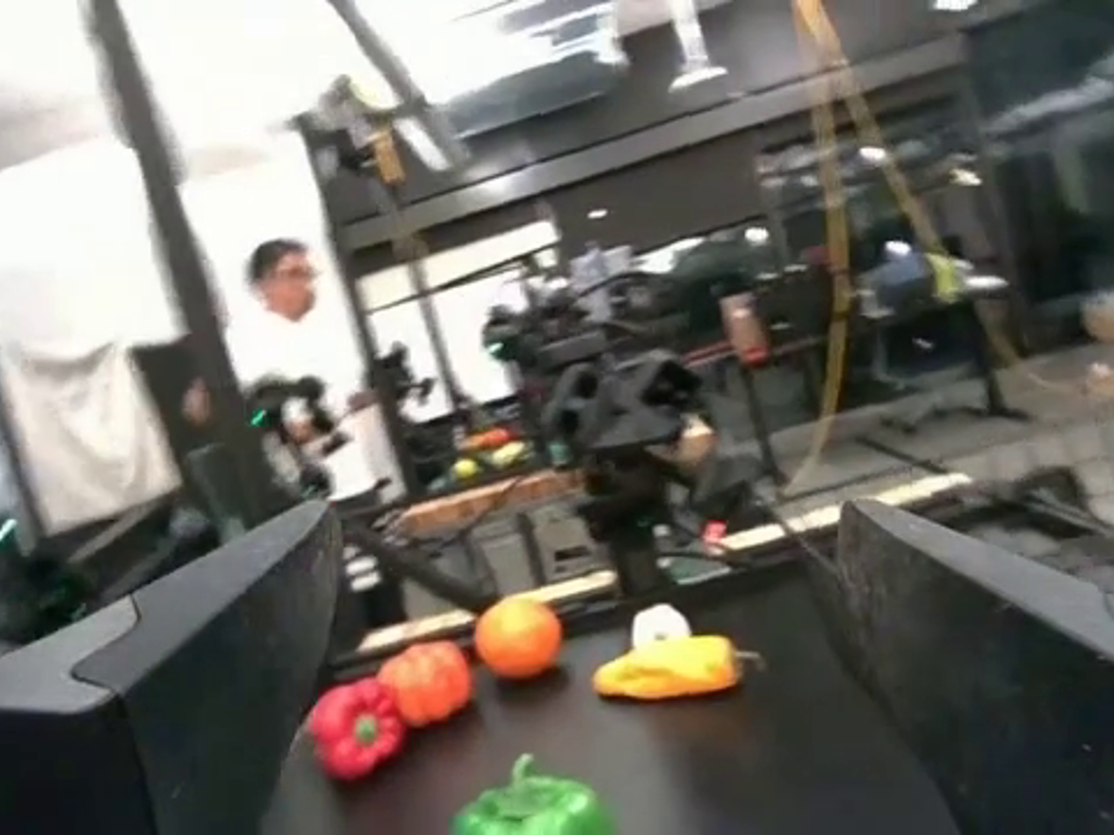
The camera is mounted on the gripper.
Would shifting the green pepper @ (544, 803) a little to the left in the picture bring it closer to the red pepper @ (358, 729) there?
Answer:
yes
Would the red pepper @ (358, 729) take up more of the picture if it were relocated to the green pepper @ (544, 803)'s position?
Answer:
yes
To push the red pepper @ (358, 729) out of the shot without it ever being centred, should the camera turn right or left?
Answer:
right
